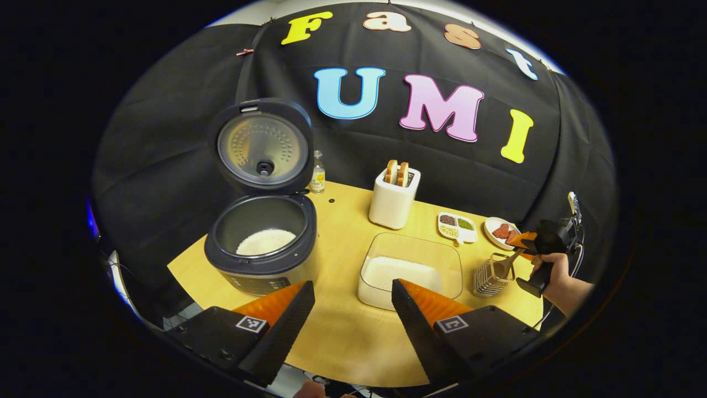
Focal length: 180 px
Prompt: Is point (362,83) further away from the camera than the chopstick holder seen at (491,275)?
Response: yes

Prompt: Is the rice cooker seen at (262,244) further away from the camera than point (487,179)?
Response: no

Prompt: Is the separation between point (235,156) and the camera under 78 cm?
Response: yes

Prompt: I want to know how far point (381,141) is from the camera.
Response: roughly 71 cm

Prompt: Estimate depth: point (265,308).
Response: roughly 9 cm

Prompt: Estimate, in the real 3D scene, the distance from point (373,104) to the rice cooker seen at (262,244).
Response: roughly 70 cm

